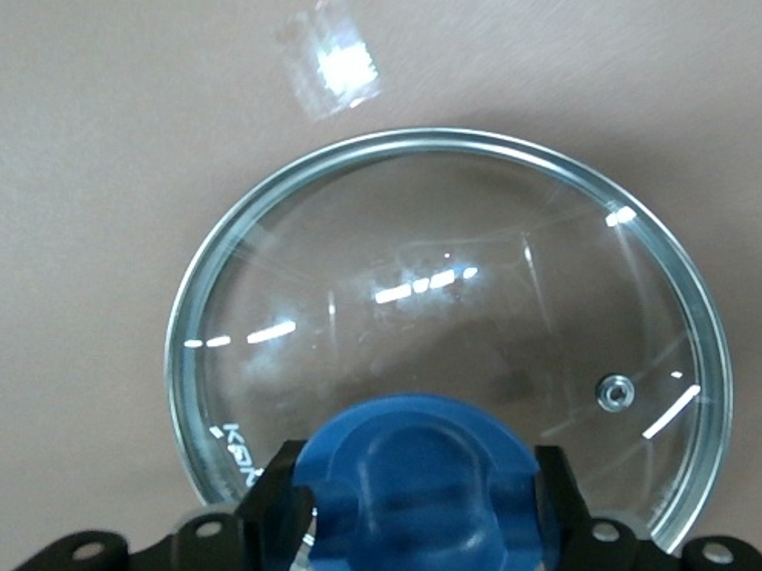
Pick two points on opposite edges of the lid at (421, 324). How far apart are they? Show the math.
Physical span ≈ 16.6 cm
Edges: (177, 299), (727, 356)
Span in pixels = sqrt((727 - 177)^2 + (356 - 299)^2) = 553 px
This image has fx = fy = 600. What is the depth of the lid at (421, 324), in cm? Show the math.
Distance from the camera = focal length * physical span / span in pixels = 600 * 16.6 / 553 = 18.0 cm
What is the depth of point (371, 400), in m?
0.135
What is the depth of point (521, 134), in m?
0.172
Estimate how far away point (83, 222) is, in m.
0.188
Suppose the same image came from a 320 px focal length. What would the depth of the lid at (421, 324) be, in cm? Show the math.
Distance from the camera = focal length * physical span / span in pixels = 320 * 16.6 / 553 = 9.6 cm
